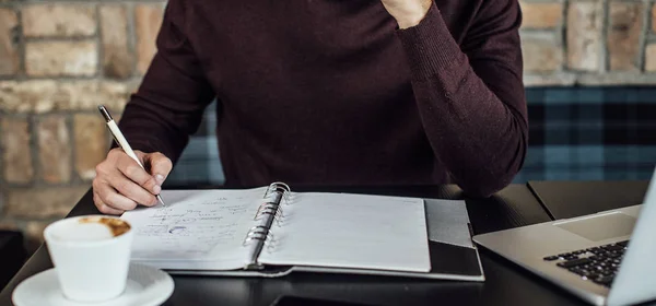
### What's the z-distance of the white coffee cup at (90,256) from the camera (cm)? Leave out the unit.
102.6

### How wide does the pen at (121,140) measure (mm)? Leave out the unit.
10

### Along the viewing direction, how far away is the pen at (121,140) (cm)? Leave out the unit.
136.0

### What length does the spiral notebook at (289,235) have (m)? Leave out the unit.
0.346

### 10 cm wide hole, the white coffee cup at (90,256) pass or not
yes

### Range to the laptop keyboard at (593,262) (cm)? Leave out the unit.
114.1

